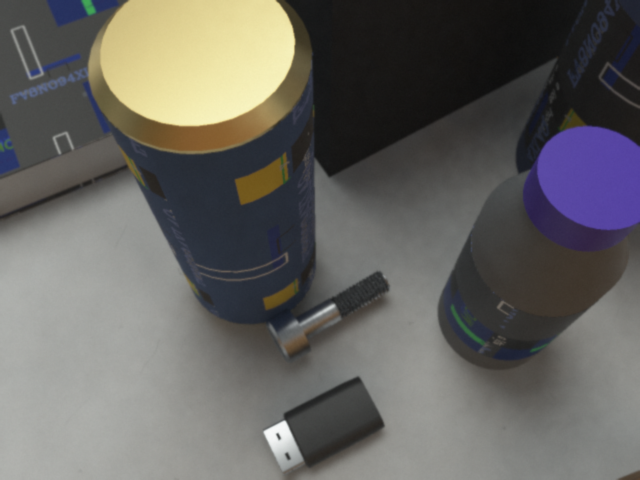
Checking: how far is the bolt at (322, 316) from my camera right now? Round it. 25 cm
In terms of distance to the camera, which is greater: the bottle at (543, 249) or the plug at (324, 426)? the plug
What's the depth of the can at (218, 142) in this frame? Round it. 14 cm
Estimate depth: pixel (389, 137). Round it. 29 cm
